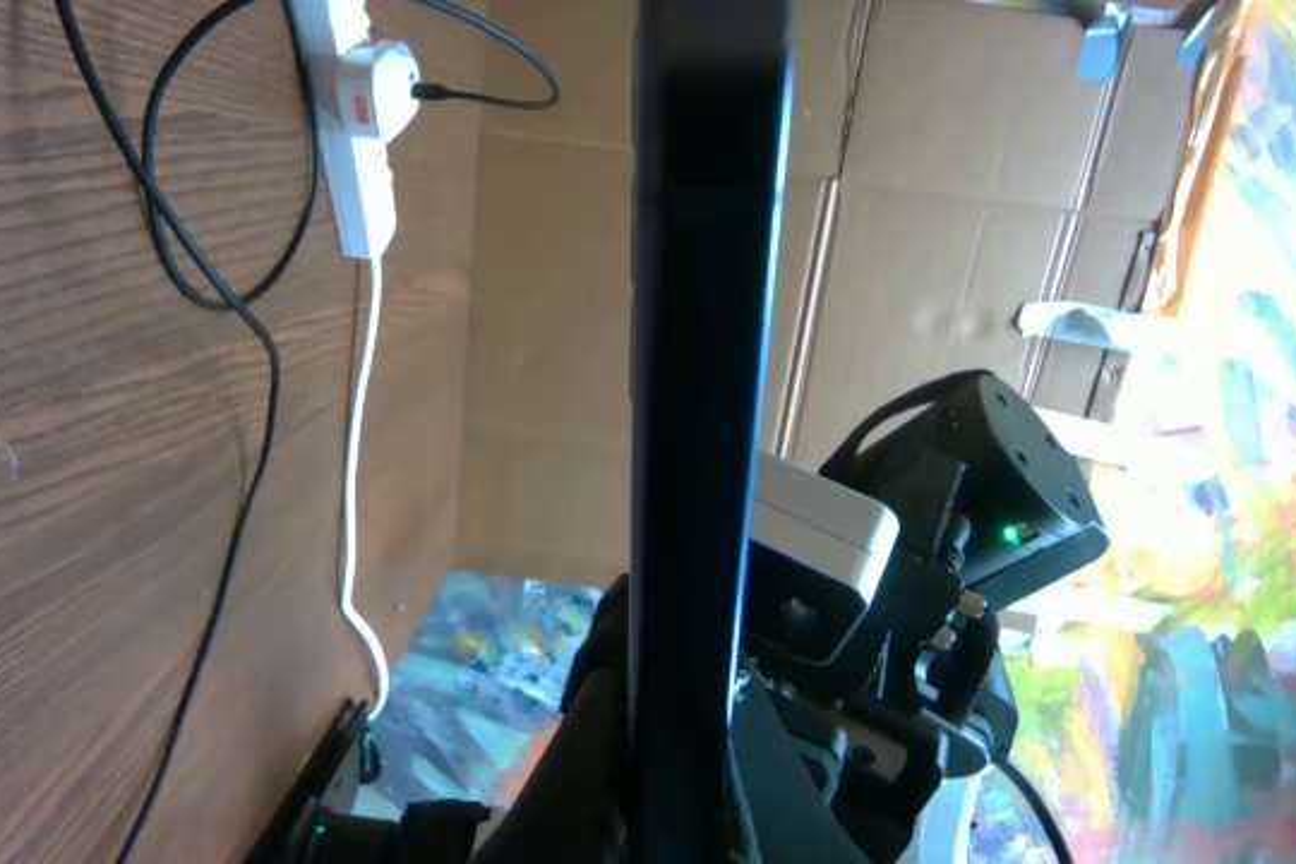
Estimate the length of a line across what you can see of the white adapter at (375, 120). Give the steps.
Physical span ≈ 6.4 cm
Edge pixels: (317, 133), (414, 113)
Span in pixels = √((414 − 317)² + (133 − 113)²) = 99 px
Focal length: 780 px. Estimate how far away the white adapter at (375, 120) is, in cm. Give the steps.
Depth = focal length × physical span / span in pixels = 780 × 6.4 / 99 = 50.4 cm
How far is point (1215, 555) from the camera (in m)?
1.096
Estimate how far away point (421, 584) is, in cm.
93.6
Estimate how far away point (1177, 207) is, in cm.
94.0
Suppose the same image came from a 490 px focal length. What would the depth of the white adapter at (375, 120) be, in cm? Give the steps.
Depth = focal length × physical span / span in pixels = 490 × 6.4 / 99 = 31.7 cm
